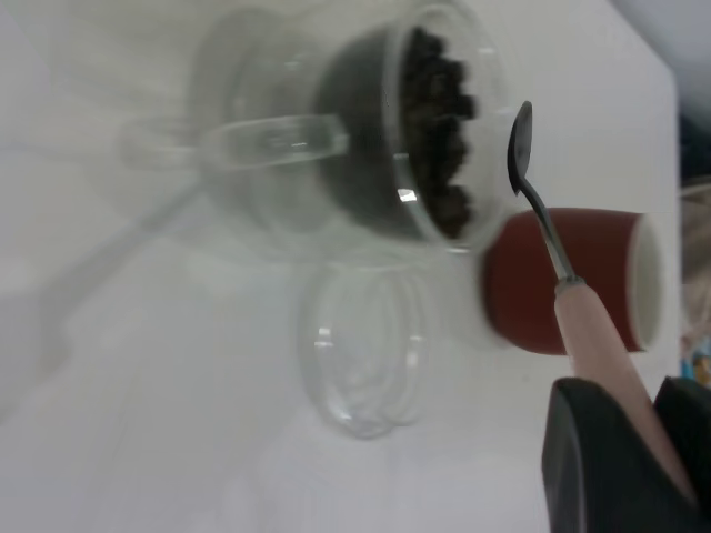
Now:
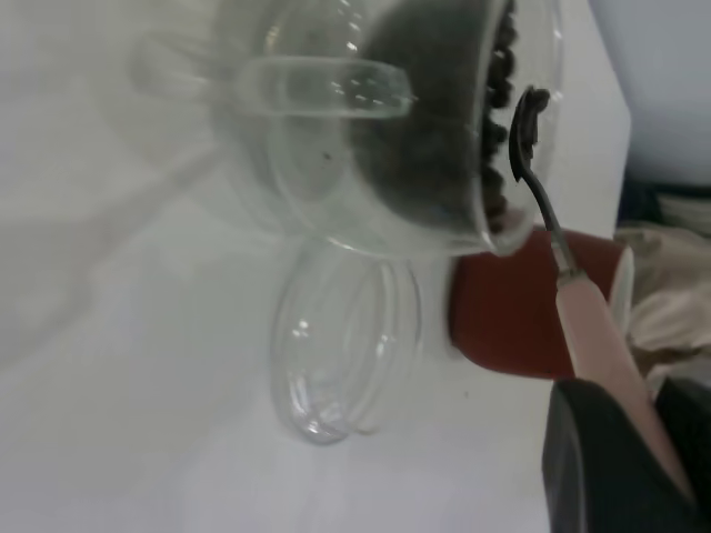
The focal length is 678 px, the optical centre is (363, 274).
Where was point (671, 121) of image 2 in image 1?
out of view
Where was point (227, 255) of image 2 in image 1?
[244, 289]
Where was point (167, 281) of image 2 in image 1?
[194, 319]
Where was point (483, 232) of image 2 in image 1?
[438, 240]
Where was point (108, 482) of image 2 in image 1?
[171, 488]
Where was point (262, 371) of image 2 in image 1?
[297, 382]
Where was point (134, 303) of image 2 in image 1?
[168, 341]
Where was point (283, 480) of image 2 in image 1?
[336, 474]
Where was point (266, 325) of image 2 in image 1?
[292, 343]
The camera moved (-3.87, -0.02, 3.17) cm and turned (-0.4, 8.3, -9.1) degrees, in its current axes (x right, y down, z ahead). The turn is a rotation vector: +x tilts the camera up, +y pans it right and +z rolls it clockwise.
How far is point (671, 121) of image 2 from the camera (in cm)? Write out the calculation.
In image 1: out of view, so can't triangulate
Depth by eye ≈ 87.4 cm
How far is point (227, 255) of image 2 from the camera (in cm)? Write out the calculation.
In image 1: (244, 289)
Lens distortion: small
Without the rotation = (244, 289) rotated by (0.4, -8.3, 9.1) degrees = (139, 257)
Disparity in x = 139 - 227 = -88 px
Pixels from centre = 139 - 363 = -224 px
Depth = (focal length · move right - pixels from centre · move ahead) / disparity = (678 · (-3.87) - (-224) · 3.17) / (-88) = (-2623.86 - (-710.08)) / (-88) = -1913.78 / (-88) = 21.7 cm
